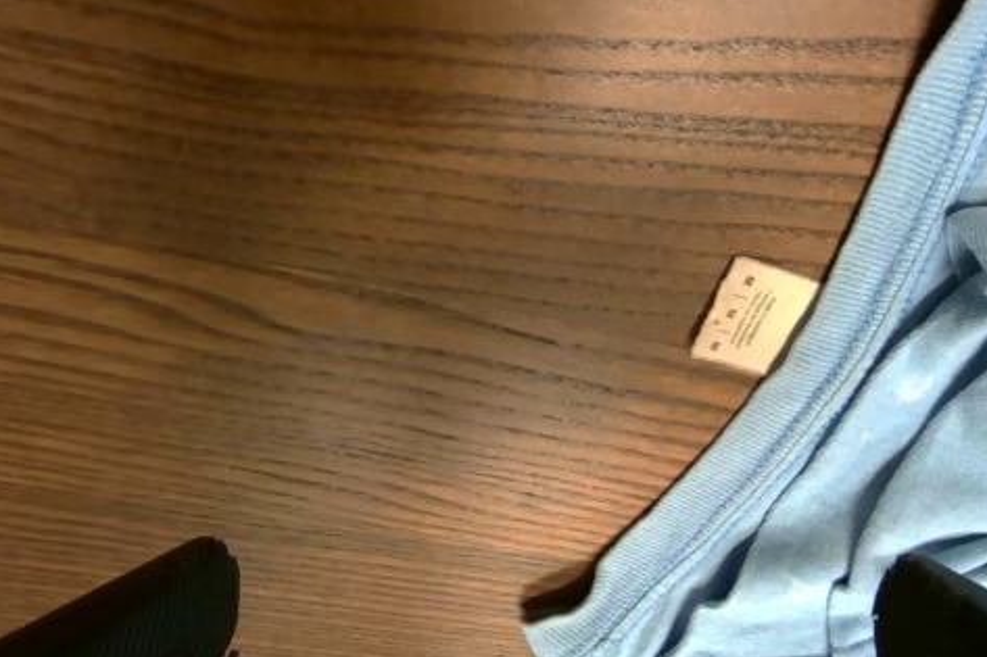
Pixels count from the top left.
**Question:** If the image centre were the origin and the x-axis pointed right, would the blue fabric near (x=983, y=426)'s x value be positive or negative?
[A] negative
[B] positive
**Answer:** B

**Question:** Would turning the camera left reduce the error in centring the blue fabric near (x=983, y=426)?
[A] no
[B] yes
**Answer:** A

